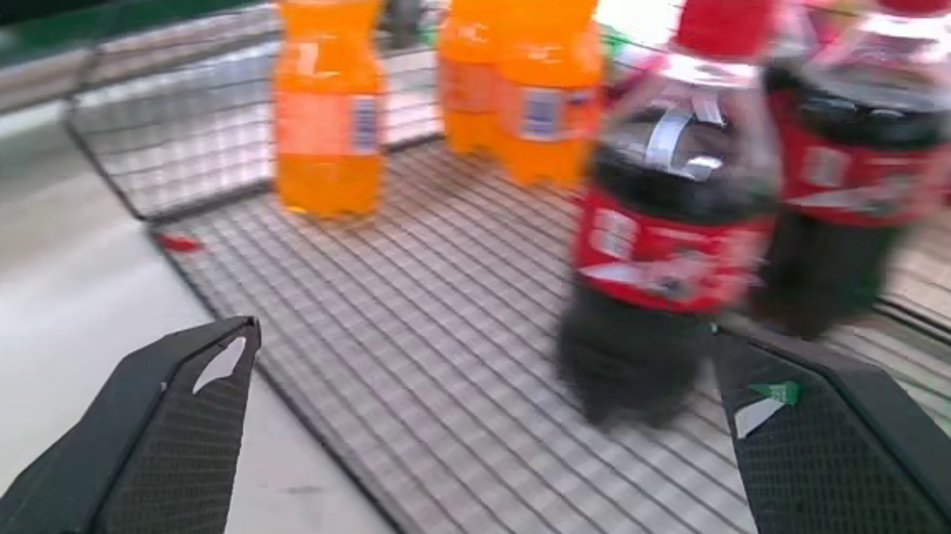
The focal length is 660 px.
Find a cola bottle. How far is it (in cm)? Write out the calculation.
Pixel: (678, 202)
Edges: (589, 183), (768, 227)
Span in the image = sqrt((768 - 589)^2 + (227 - 183)^2) = 184 px
Actual span: about 5.9 cm
Depth = focal length * actual span / span in the image = 660 * 5.9 / 184 = 21.2 cm
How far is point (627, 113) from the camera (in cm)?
21.1
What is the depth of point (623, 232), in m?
0.212
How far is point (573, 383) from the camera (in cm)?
26.0
